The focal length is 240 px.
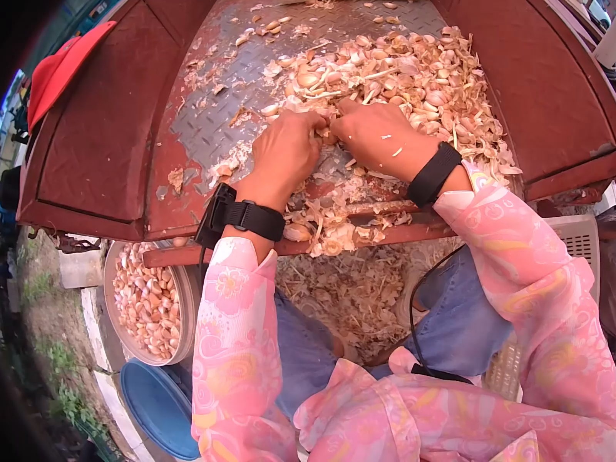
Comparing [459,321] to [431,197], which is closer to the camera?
[431,197]

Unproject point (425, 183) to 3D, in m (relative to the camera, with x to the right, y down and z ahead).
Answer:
(0.102, -0.043, 0.188)

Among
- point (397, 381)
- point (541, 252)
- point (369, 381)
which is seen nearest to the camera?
point (541, 252)

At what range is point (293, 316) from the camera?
0.398 meters

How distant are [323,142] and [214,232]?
0.180 metres

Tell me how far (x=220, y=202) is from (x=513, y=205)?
28.4 cm

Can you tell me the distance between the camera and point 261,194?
8.27 inches

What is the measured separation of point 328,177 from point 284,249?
4.25 inches

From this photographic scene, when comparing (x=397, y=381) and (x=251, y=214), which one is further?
(x=397, y=381)

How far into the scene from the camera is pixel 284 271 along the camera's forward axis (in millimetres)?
724

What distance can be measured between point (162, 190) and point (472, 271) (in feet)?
1.554

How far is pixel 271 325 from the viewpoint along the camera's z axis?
23.6 centimetres

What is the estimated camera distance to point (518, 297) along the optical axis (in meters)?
0.159

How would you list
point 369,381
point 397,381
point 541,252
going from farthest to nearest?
point 369,381, point 397,381, point 541,252

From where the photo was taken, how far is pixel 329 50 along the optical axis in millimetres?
343

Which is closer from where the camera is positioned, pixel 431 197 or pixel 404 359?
pixel 431 197

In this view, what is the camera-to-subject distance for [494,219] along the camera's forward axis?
162 millimetres

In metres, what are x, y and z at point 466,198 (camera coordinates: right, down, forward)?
(0.137, -0.030, 0.173)

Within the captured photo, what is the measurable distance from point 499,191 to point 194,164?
399mm

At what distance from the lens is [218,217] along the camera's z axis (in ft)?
0.768

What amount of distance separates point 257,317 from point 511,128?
0.437m

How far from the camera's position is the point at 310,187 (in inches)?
11.90

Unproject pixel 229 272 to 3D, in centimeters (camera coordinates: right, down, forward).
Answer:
(-6.7, 3.4, 19.3)
